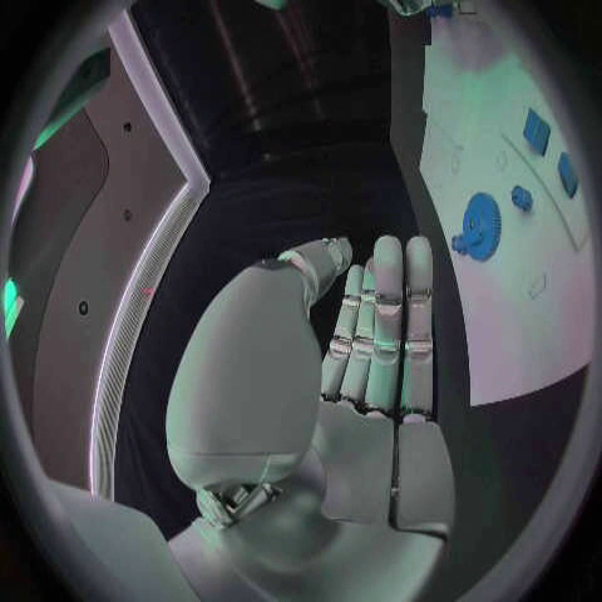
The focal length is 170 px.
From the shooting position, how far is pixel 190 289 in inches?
35.64

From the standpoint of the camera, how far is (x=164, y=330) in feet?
2.838

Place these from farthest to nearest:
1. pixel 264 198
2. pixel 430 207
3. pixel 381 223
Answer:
pixel 264 198
pixel 381 223
pixel 430 207

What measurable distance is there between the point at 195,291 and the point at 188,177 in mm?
917

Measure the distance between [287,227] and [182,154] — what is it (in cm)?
121.1

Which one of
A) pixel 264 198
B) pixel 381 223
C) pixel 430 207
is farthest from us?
pixel 264 198

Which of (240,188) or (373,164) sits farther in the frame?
(240,188)

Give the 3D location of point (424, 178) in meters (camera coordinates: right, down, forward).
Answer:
(0.267, -0.216, 0.281)

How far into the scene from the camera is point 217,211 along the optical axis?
1103mm

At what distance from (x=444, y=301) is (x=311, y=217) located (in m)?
0.678

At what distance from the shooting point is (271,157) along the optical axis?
1080 millimetres

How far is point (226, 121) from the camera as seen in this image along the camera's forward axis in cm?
87.9

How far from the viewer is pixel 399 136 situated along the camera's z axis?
39.4 centimetres

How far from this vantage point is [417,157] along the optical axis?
302 mm

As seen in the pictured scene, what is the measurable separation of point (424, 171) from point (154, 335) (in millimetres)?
1467

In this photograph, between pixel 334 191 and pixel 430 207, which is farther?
pixel 334 191

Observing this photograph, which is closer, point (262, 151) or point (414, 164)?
point (414, 164)

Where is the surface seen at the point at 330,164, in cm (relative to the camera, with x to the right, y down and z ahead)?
(16.1, -65.1, 88.4)

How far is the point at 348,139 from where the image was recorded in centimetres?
85.7

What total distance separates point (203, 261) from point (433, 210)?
1114 millimetres

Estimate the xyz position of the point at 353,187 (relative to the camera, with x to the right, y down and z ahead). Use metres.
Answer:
(0.257, -0.473, 0.787)

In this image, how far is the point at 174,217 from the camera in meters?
1.097

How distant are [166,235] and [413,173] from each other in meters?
1.565
